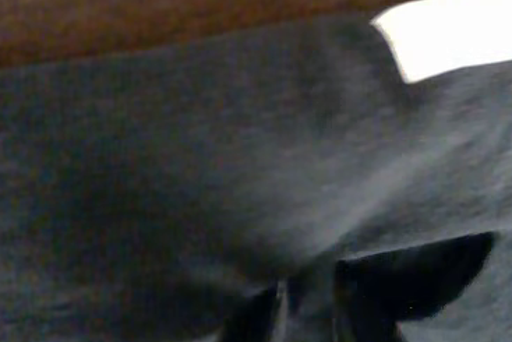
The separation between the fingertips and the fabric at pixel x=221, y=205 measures 3 cm.
